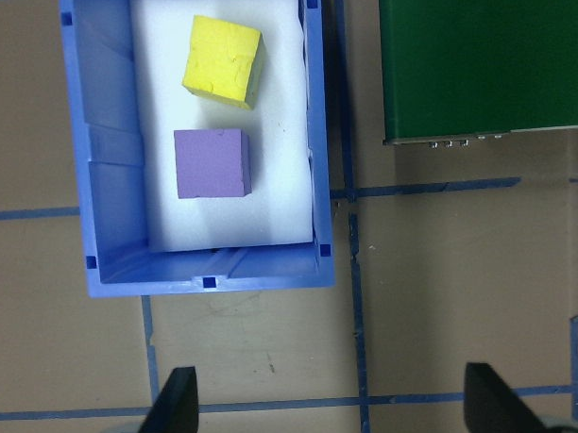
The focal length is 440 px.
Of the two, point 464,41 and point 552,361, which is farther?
point 552,361

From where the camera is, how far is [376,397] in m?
0.499

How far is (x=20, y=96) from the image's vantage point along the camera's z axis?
48.6 cm

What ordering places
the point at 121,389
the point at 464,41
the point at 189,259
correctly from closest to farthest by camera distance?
1. the point at 464,41
2. the point at 189,259
3. the point at 121,389

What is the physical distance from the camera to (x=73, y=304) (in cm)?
50.8

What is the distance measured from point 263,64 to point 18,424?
0.511 metres

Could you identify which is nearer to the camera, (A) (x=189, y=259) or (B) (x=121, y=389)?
(A) (x=189, y=259)

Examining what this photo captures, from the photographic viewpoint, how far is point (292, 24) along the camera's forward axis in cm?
43.6

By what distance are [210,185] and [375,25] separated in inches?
9.61

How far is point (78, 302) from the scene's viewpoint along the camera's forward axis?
50.7 cm

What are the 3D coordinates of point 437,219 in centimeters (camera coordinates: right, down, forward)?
(16.2, 0.3, 47.5)

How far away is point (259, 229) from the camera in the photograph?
456mm

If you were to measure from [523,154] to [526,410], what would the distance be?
0.415m

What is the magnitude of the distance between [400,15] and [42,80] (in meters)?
0.383

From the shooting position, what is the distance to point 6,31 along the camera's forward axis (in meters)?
0.479

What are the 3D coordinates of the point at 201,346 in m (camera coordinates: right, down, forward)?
(-0.101, 0.150, 0.505)

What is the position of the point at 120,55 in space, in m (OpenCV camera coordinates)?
(-0.161, -0.154, 0.419)

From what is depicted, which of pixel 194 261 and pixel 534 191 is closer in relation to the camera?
pixel 194 261

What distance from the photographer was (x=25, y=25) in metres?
0.477

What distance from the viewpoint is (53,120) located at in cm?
48.7

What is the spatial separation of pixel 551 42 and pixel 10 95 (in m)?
0.550

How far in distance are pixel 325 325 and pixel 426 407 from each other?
0.491 feet

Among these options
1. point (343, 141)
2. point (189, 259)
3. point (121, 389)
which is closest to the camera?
point (189, 259)
